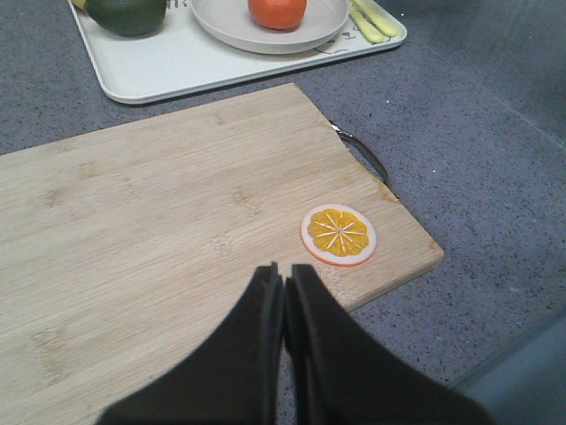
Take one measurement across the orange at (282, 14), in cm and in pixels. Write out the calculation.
Actual span: about 6.3 cm
Endpoints: (251, 14), (303, 14)
Span in pixels = 303 - 251 = 52 px
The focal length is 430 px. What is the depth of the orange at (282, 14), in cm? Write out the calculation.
Distance = focal length * actual span / span in pixels = 430 * 6.3 / 52 = 52.1 cm
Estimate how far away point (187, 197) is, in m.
0.35
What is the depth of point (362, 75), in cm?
50.5
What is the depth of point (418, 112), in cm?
46.8
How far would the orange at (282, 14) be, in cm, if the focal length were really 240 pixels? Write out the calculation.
Distance = focal length * actual span / span in pixels = 240 * 6.3 / 52 = 29.1 cm
